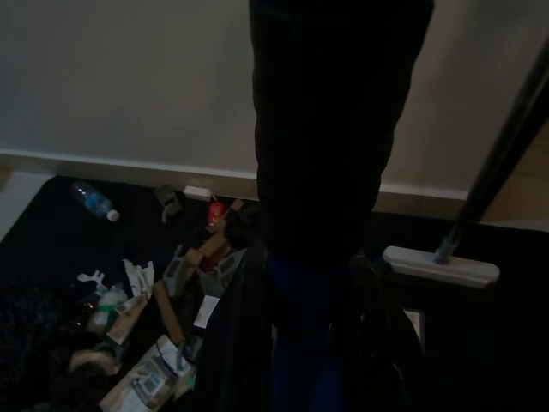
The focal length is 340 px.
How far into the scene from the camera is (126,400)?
2.004 ft

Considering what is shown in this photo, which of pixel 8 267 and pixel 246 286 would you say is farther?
pixel 8 267

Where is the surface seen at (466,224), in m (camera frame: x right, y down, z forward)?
(0.304, 0.027, 0.545)

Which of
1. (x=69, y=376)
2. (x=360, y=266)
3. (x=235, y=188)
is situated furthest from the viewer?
(x=235, y=188)

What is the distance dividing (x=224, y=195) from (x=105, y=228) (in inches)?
11.95

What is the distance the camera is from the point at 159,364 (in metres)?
0.64

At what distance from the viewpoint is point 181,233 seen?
31.35 inches

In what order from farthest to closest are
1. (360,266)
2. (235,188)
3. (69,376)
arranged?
(235,188), (69,376), (360,266)

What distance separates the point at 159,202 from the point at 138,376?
401mm

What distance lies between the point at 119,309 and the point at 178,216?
9.83 inches

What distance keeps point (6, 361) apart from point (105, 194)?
42.6 centimetres

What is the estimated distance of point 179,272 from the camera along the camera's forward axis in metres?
0.69

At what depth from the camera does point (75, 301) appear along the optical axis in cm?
70.5

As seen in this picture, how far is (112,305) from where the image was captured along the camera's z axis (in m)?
0.68

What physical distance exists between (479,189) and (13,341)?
32.69 inches

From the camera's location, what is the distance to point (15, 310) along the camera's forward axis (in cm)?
65.5

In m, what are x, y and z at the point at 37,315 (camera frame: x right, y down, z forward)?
(-0.455, 0.205, 0.645)

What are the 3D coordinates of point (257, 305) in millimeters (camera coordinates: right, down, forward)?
(-4, 21, 72)

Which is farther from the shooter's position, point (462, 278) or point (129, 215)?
point (129, 215)

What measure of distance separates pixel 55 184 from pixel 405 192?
0.91 m

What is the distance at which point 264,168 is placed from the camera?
0.198 feet

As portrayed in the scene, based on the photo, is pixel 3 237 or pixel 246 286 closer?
pixel 246 286

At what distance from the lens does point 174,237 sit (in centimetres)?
79.3
